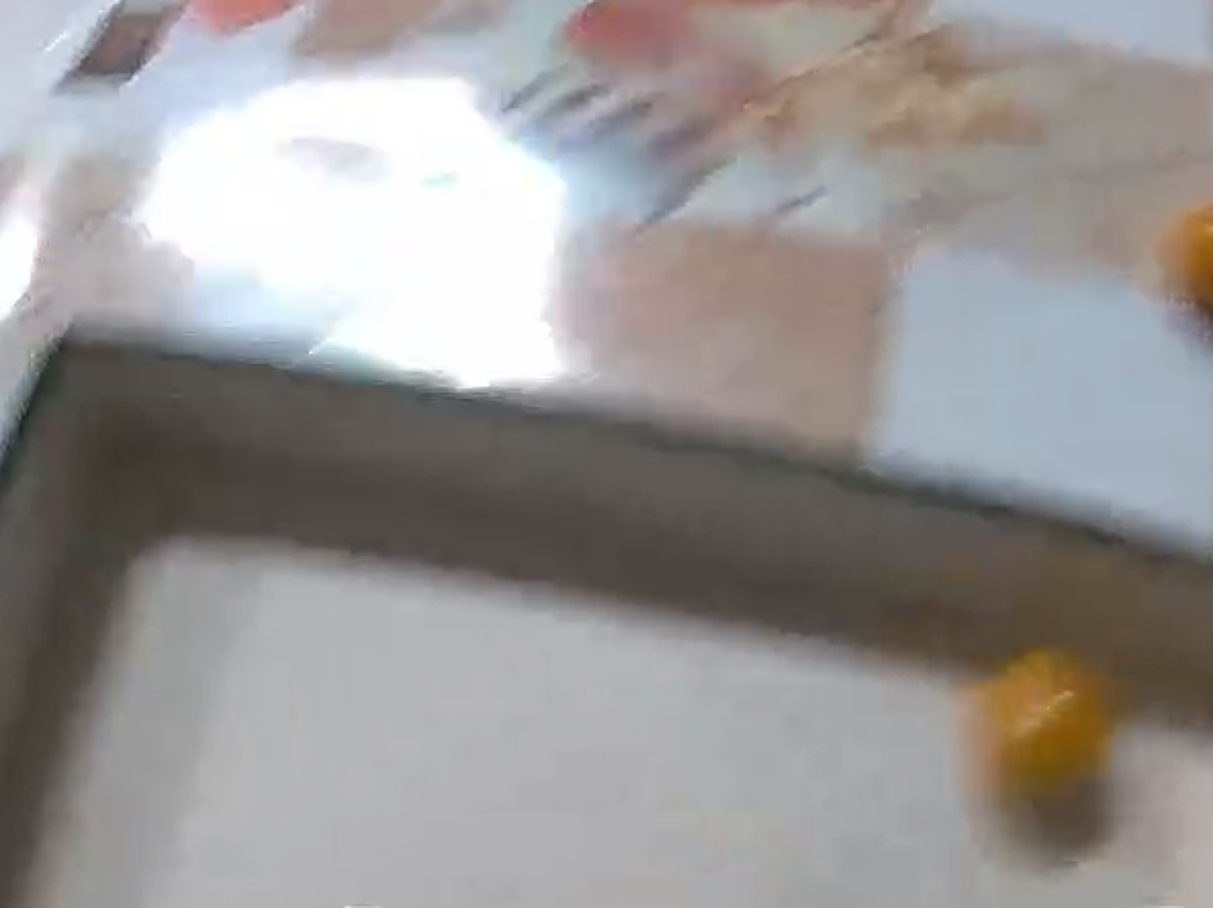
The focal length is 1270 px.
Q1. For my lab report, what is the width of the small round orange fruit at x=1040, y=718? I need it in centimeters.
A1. 2.1 centimeters

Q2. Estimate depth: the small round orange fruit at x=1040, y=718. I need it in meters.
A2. 0.189 meters

